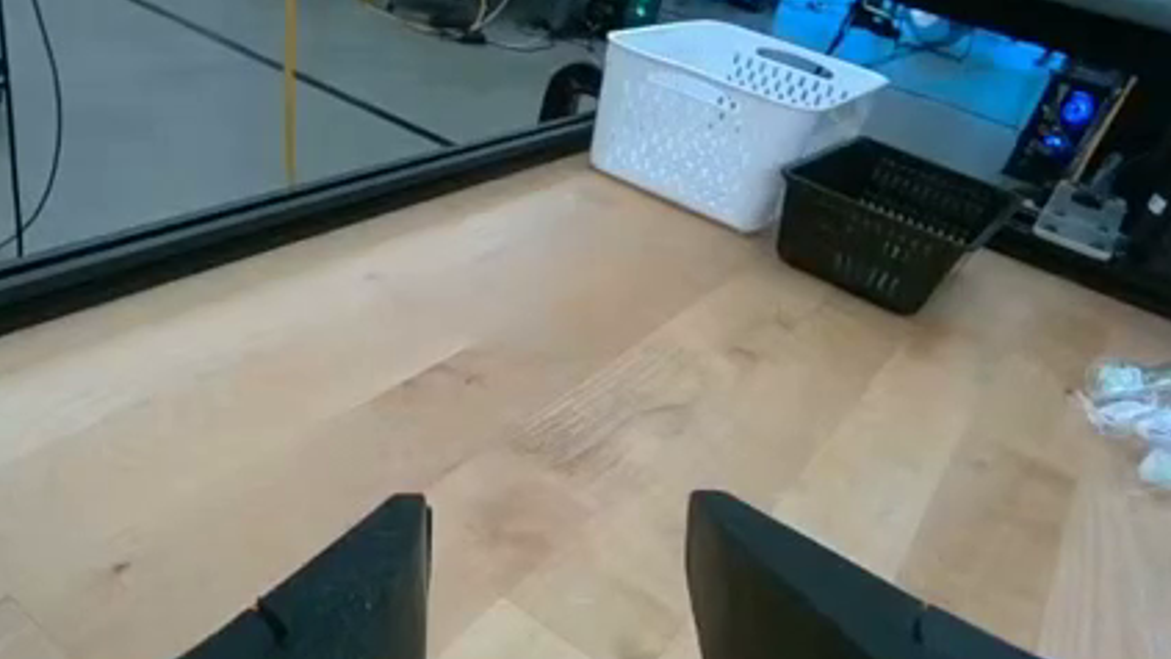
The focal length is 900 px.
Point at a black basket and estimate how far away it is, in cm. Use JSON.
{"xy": [840, 236], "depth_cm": 50.3}
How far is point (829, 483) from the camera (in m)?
0.35
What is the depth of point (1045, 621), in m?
0.31
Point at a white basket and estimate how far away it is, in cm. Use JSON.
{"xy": [729, 103], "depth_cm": 52.9}
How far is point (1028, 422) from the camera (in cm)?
42.8
